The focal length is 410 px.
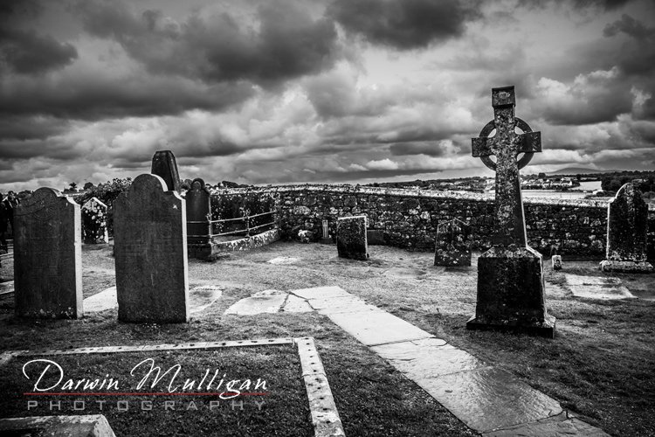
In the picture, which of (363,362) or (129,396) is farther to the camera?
(363,362)

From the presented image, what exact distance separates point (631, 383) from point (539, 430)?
1.31m

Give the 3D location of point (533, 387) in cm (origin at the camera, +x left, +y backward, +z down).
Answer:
(-160, -318, 132)

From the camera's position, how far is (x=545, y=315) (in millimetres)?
4512

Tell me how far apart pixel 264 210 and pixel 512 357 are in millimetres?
11956

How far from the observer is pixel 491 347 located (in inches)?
163

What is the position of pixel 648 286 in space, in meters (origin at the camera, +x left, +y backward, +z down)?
(-5.81, -7.40, 1.23)

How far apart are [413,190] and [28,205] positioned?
10.1 metres

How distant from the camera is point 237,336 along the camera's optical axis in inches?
173

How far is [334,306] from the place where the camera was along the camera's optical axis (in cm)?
582

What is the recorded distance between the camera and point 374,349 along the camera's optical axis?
13.3 feet

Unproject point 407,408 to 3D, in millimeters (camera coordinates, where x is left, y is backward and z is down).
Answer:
(-559, -2857, 1328)

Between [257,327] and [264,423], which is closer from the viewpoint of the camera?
[264,423]

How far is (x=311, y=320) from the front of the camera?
5082mm

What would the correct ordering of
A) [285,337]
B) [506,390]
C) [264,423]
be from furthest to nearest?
[285,337] > [506,390] > [264,423]

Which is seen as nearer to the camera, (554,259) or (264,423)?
(264,423)

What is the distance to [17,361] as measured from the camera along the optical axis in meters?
3.72

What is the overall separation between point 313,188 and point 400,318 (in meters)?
9.53

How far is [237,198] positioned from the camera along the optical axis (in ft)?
50.8

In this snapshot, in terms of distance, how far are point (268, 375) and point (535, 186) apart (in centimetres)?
1757

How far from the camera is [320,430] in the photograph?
2.49m

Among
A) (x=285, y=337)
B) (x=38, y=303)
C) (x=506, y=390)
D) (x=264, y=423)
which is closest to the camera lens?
(x=264, y=423)

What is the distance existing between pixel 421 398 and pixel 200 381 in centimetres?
170
